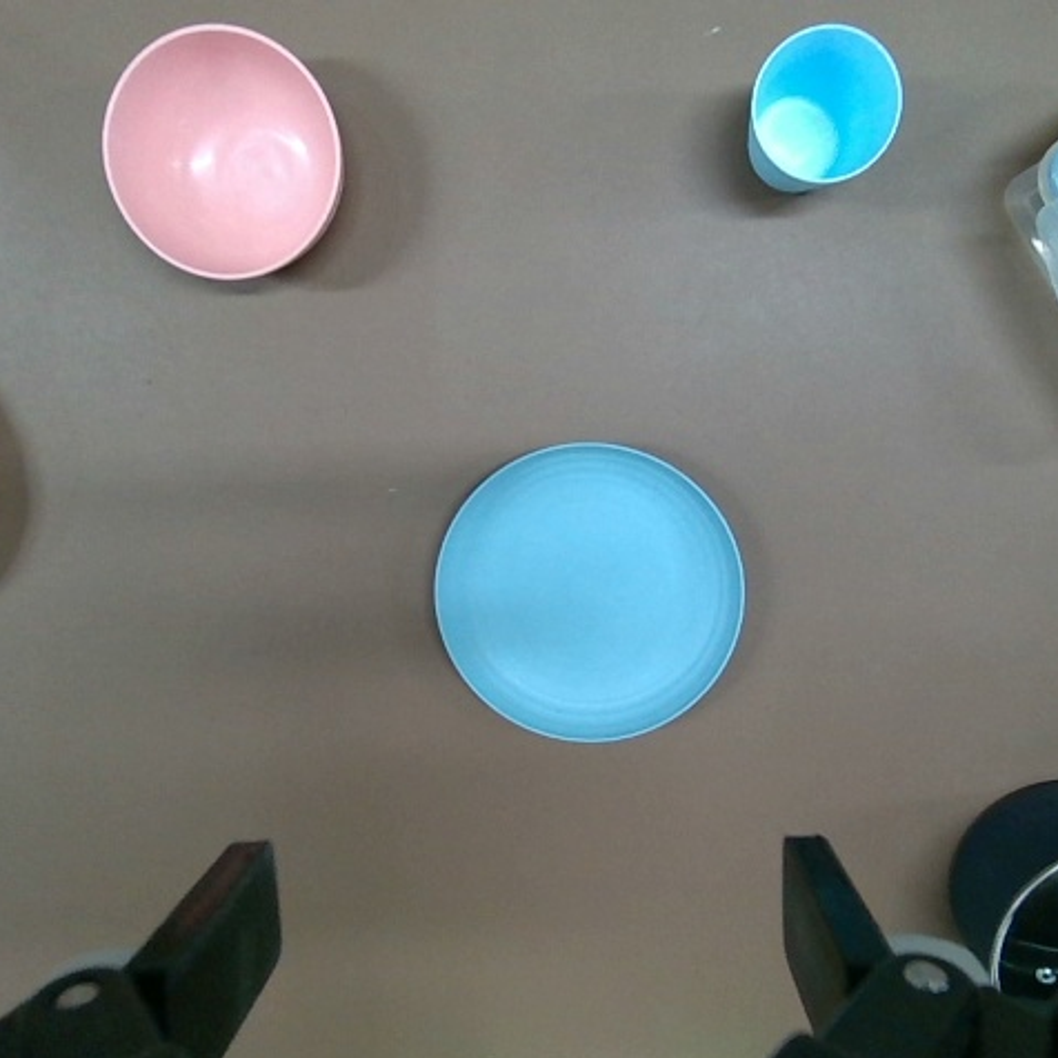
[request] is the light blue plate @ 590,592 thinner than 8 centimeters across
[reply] no
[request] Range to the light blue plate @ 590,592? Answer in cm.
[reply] Close to 57.0 centimeters.
